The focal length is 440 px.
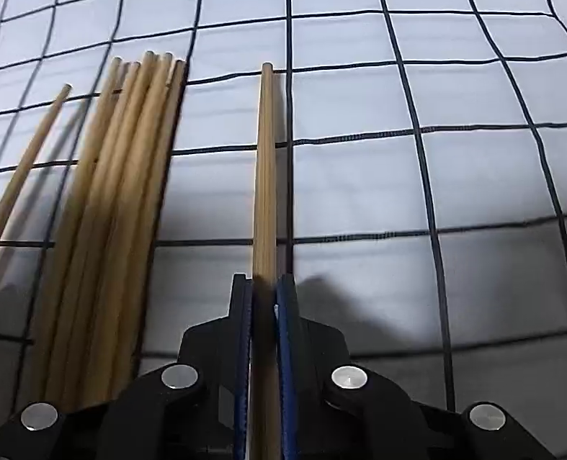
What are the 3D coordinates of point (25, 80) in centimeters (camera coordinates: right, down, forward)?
(-14.2, -8.0, 20.4)

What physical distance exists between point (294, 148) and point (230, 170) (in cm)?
2.5

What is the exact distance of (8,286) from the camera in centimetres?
14.8

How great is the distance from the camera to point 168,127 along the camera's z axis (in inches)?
6.75

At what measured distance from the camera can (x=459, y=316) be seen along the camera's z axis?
125 millimetres

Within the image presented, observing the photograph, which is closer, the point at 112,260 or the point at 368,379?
the point at 368,379

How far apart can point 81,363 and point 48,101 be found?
0.445 ft

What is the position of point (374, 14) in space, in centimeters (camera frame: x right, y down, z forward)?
(4.4, -10.1, 19.0)

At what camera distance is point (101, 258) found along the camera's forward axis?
0.146 m

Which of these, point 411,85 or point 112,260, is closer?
point 112,260

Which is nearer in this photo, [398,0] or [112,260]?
[112,260]

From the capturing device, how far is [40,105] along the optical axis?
19.4 cm

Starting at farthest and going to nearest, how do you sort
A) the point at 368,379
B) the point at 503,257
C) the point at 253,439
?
the point at 503,257
the point at 253,439
the point at 368,379

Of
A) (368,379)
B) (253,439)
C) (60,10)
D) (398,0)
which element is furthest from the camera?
(60,10)

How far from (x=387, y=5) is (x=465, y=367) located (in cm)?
16.6

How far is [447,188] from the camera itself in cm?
14.4

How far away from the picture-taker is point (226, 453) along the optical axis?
66 millimetres

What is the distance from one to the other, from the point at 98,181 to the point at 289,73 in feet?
0.295

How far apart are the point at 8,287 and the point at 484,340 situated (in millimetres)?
169

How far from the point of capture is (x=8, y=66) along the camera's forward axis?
0.700 feet

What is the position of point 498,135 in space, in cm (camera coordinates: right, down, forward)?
(8.1, -3.3, 14.9)

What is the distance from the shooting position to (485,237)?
0.134 m

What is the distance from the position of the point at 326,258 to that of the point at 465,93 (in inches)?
3.47
